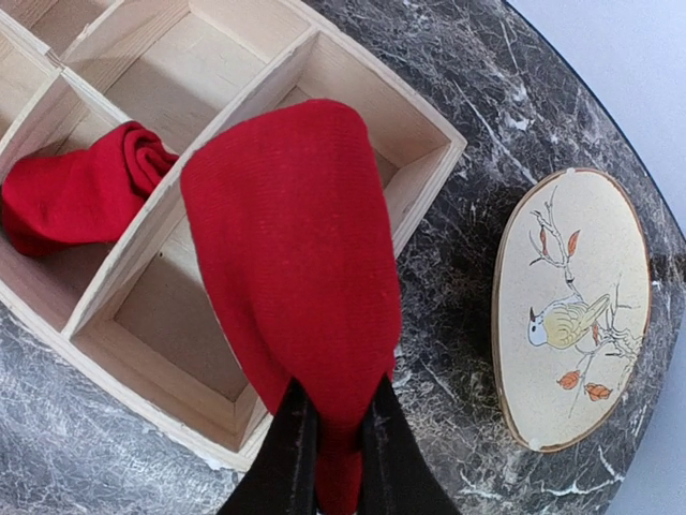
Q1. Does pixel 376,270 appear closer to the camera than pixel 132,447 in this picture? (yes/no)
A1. Yes.

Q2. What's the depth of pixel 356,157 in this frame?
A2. ~67 mm.

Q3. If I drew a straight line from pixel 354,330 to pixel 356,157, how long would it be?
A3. ~32 mm.

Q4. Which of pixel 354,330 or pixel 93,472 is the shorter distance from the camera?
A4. Pixel 354,330.

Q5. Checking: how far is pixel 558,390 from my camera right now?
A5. ~219 mm.

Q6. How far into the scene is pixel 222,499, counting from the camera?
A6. ~163 mm.

